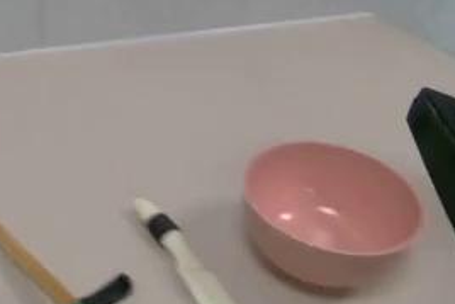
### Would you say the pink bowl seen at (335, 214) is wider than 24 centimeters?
no

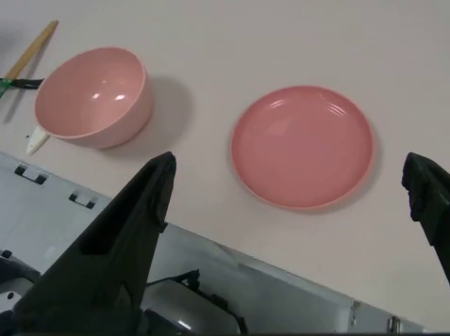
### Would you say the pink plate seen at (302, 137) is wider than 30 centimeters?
no

